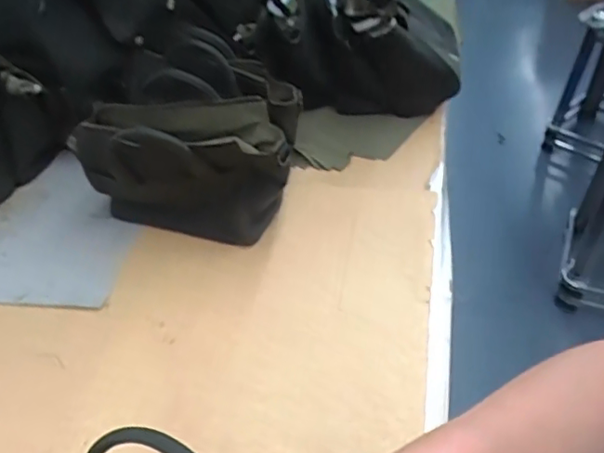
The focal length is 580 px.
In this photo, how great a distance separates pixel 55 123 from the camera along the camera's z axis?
894 millimetres

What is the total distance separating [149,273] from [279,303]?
187 mm

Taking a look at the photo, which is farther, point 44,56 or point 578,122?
point 578,122

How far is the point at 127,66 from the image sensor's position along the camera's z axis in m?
0.87

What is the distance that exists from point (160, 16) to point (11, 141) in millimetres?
304

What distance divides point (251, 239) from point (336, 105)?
0.36 meters

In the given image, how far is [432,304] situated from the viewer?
0.72m

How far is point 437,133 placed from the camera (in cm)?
101.6

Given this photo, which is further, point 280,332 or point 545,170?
point 545,170

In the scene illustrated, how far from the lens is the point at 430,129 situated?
102.2cm

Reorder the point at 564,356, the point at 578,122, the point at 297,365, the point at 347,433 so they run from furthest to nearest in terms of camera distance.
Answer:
the point at 578,122 → the point at 297,365 → the point at 347,433 → the point at 564,356

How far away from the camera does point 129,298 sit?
73.9 centimetres

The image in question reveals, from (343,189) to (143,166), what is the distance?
31.0cm

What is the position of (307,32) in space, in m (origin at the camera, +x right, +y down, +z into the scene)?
(0.009, -0.324, 0.964)

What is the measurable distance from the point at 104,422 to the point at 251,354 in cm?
17.3

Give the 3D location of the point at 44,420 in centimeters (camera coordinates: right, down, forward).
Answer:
(-27.8, 21.0, 62.1)

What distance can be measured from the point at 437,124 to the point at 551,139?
145.5 cm

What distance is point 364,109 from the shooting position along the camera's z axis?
1.05 metres

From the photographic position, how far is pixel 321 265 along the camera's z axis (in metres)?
0.74

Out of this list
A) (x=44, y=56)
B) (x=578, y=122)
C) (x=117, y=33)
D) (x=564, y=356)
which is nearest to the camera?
(x=564, y=356)

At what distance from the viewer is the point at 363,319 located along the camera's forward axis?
0.69m

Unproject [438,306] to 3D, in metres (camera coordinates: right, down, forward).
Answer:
(0.169, 0.100, 0.714)

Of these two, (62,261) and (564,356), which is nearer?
(564,356)
